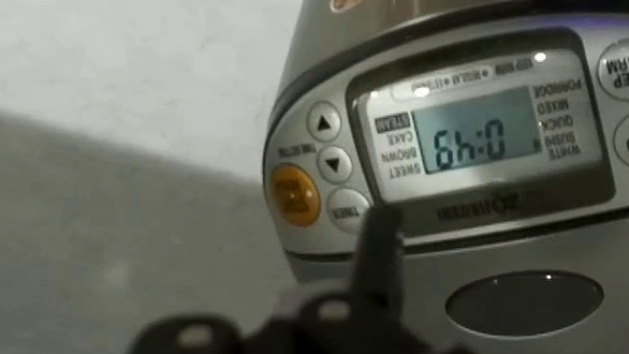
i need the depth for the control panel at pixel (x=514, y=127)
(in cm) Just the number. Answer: 25.9
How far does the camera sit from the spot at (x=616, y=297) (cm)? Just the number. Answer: 27.2
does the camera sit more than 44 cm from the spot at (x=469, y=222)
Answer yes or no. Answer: no
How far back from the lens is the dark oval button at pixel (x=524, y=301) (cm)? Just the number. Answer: 28.1
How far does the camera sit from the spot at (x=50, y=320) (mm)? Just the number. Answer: 775
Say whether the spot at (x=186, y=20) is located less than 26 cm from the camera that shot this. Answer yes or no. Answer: no
